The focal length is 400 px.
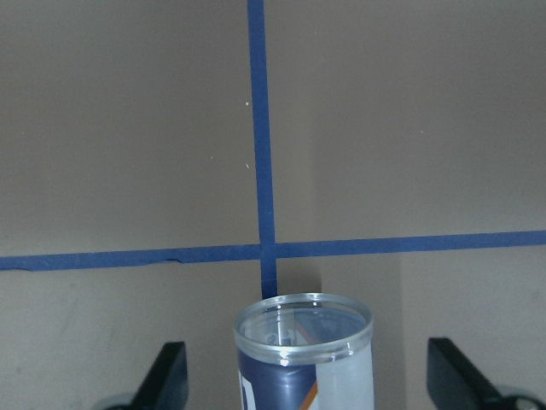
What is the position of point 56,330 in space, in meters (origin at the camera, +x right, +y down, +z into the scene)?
(-0.133, 0.076, 0.242)

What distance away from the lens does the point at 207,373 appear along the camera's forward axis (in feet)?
0.826

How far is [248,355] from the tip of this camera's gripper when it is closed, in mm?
42

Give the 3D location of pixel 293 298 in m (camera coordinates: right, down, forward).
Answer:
(0.012, 0.058, 0.248)

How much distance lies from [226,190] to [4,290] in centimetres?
14.6

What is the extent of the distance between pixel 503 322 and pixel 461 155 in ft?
0.381

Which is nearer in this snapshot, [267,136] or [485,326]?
[267,136]

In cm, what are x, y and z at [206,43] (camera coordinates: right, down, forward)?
(-4.0, -9.6, 23.4)

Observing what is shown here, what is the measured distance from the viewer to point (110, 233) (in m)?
0.239

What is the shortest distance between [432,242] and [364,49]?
12.8 cm

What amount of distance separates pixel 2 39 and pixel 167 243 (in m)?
0.150

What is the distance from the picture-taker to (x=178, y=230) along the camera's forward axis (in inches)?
9.53

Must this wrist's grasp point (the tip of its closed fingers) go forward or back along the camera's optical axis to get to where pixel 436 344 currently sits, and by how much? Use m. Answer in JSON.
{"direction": "back", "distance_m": 0.023}

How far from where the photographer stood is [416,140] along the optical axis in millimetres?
248

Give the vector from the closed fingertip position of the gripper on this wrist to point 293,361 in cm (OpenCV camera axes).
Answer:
(-0.4, 1.3, 2.0)

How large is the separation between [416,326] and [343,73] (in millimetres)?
169

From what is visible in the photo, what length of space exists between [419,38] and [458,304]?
0.171 metres

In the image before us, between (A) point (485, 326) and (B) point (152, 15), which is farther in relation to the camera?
(A) point (485, 326)

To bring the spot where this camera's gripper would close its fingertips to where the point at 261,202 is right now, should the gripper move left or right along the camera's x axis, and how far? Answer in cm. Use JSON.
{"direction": "left", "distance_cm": 2.0}

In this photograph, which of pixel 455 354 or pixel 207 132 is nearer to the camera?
pixel 455 354

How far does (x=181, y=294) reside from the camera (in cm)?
24.6

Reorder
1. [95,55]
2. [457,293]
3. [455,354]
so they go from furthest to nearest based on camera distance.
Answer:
[457,293] → [95,55] → [455,354]

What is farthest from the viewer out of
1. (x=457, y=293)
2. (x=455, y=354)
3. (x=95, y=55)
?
(x=457, y=293)

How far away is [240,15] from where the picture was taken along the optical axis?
23.4 centimetres

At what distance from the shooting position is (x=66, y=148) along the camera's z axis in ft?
0.763

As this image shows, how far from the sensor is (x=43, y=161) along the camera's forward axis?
0.762 feet

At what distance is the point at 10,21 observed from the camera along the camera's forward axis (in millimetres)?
224
